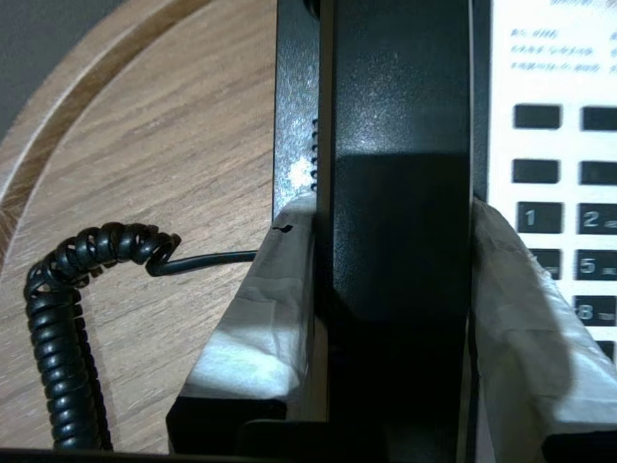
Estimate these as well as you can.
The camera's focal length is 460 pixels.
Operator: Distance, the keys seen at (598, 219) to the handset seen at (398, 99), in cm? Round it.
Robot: 8 cm
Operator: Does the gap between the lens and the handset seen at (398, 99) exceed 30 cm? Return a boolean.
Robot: false
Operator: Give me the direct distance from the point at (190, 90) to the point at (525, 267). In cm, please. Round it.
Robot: 15 cm
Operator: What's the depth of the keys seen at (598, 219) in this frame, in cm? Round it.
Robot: 14 cm
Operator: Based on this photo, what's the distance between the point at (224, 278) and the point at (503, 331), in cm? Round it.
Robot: 12 cm
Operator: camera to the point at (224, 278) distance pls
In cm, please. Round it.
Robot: 19 cm
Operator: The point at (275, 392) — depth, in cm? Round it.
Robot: 8 cm
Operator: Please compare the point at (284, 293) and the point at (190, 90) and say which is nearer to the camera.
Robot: the point at (284, 293)
